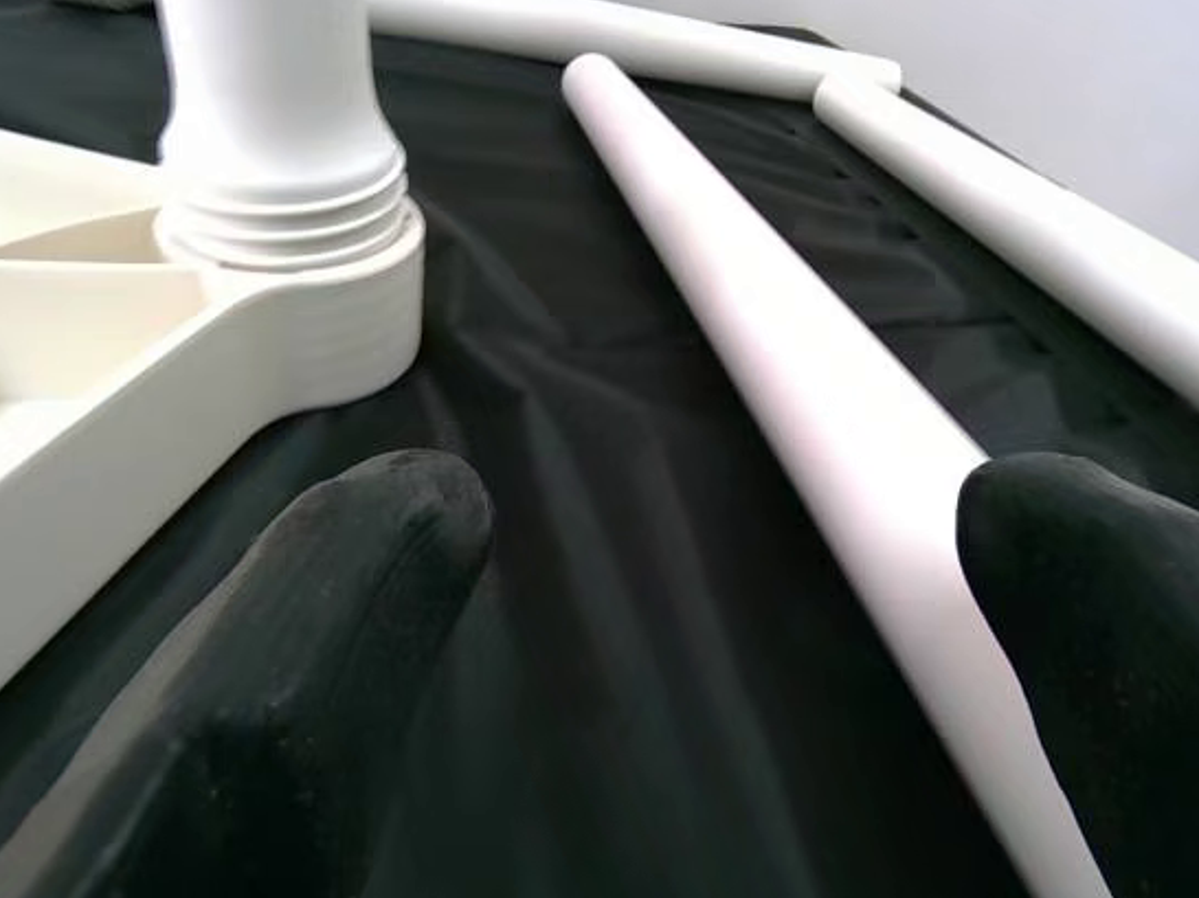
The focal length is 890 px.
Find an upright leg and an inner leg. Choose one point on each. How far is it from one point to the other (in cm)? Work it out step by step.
Upright leg: pixel (282, 137), depth ≈ 18.4 cm
Inner leg: pixel (787, 400), depth ≈ 19.6 cm
Difference in the image plane ≈ 12.0 cm
Depth difference = 19.6 - 18.4 = 1.2 cm
Distance = sqrt(difference in the image plane^2 + depth difference^2) = sqrt(12.0^2 + 1.2^2) = 12.1 cm
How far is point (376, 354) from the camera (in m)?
0.215
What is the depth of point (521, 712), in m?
0.157
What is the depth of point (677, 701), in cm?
16.2
